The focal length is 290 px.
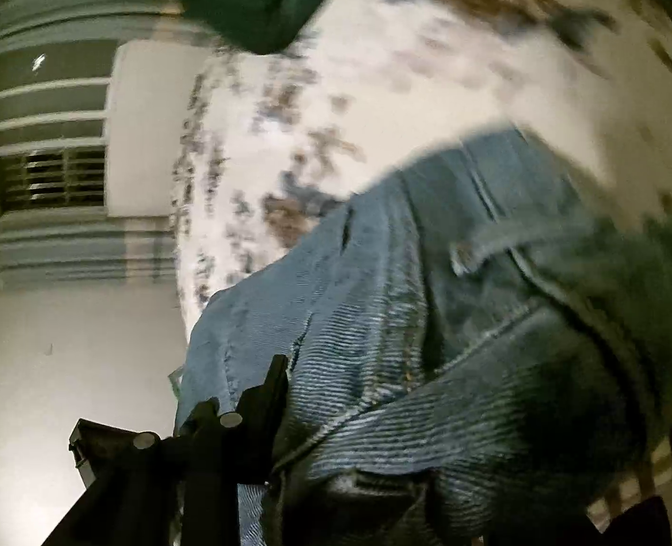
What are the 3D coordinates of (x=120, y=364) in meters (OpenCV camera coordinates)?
(-1.717, 0.707, 1.802)

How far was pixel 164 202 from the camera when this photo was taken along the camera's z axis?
6.547 ft

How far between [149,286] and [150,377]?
897 millimetres

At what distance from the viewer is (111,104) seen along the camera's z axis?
1.208 metres

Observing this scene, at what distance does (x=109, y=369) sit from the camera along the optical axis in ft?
5.627

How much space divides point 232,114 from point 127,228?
6.116ft

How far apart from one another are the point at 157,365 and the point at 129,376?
0.272 meters

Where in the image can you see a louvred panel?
(51, 176)

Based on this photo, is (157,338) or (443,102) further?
(157,338)

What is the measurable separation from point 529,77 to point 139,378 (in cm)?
258.3

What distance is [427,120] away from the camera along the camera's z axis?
0.817 feet

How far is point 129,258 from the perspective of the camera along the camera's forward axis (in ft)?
6.677

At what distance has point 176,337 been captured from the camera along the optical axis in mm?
2217

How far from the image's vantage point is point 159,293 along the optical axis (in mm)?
2385

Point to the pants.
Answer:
(422,299)

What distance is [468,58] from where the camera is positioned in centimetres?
20.4

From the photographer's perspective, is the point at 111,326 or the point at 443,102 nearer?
the point at 443,102

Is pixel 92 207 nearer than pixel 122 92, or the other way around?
pixel 122 92

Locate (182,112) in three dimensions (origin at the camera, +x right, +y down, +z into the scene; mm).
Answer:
(-972, -1050, 1497)
